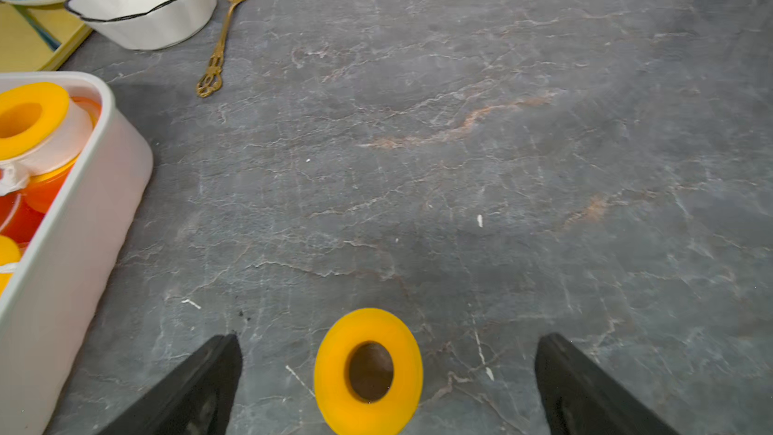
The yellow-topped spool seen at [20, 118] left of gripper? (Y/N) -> Y.
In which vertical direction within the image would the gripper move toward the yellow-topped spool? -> Up.
